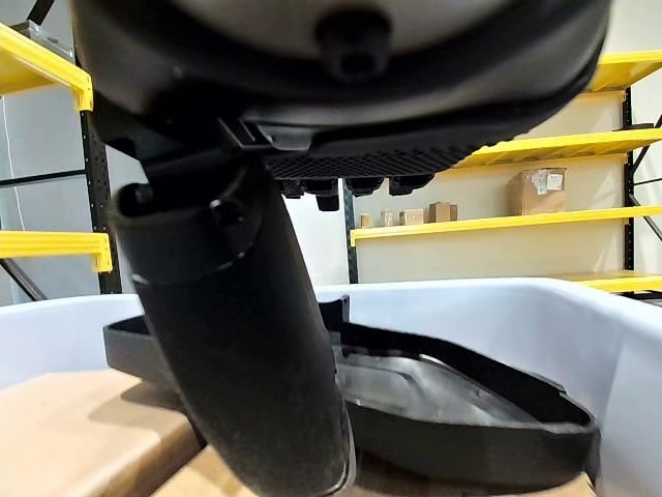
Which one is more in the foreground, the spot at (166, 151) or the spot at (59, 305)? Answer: spot at (166, 151)
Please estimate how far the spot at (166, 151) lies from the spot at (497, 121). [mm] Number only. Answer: 67
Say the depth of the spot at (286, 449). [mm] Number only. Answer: 84
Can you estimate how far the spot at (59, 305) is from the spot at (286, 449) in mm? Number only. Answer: 409
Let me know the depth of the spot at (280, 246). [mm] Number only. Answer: 73
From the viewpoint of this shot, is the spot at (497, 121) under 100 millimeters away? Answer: Yes.
